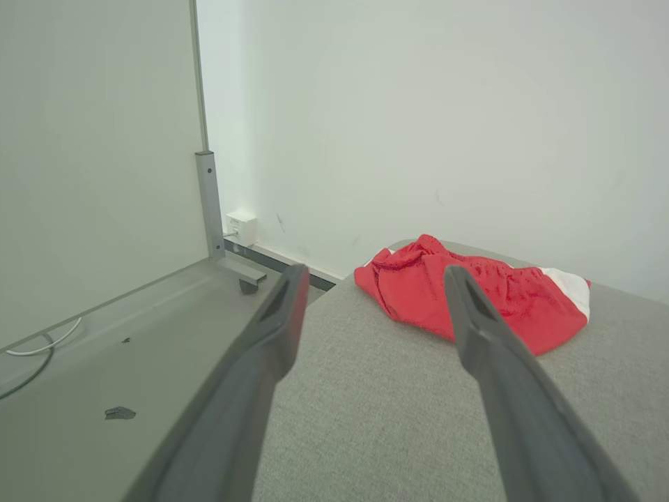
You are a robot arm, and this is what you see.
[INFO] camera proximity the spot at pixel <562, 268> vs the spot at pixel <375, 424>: spot at pixel <375, 424>
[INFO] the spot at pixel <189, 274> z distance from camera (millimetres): 1137
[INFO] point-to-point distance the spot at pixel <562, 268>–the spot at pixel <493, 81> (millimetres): 388
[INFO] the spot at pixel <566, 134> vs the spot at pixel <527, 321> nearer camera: spot at pixel <527, 321>
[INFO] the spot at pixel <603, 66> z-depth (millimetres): 518
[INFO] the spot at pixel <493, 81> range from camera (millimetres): 616
